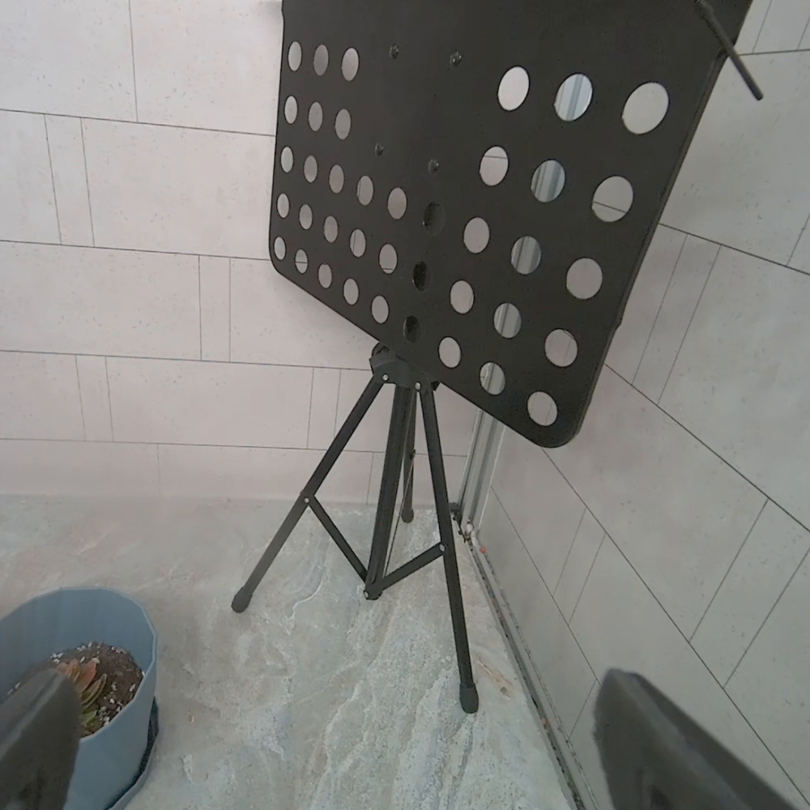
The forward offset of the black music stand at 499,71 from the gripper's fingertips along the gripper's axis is 33.9 centimetres.
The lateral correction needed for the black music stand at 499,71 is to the right.
